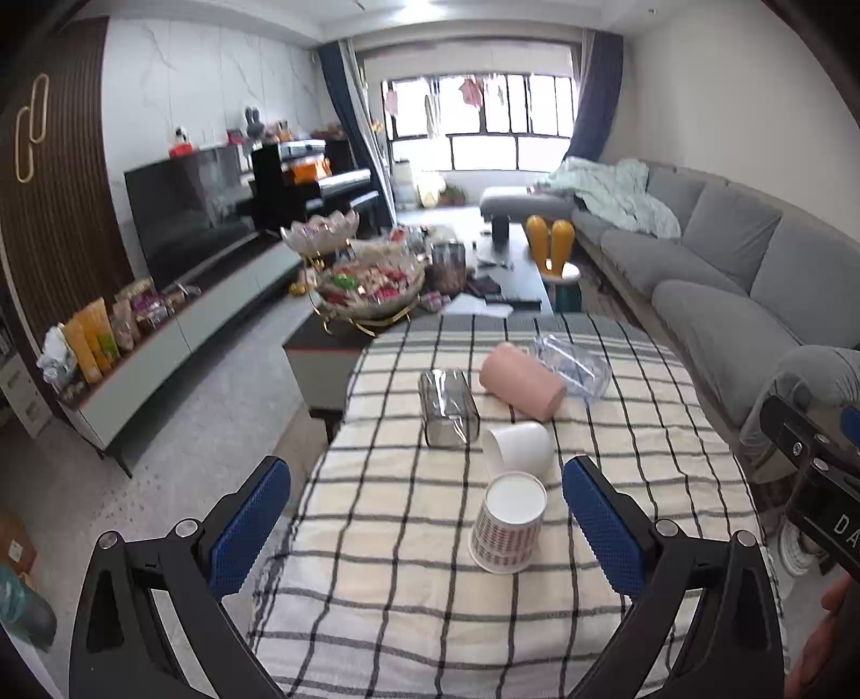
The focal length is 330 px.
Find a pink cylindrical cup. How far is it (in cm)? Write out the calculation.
Location: (511, 375)
Edge pixels: (509, 403), (536, 361)
Apparent span = √((536 − 509)² + (403 − 361)²) = 50 px
Physical span ≈ 6.7 cm
Distance from the camera = focal length × physical span ÷ apparent span = 330 × 6.7 ÷ 50 = 44.2 cm
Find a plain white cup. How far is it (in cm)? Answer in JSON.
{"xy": [524, 445], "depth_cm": 32.3}
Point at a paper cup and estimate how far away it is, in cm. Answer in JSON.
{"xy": [503, 537], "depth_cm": 23.4}
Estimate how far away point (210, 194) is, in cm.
155.1
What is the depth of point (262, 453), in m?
1.04
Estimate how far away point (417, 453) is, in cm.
40.1
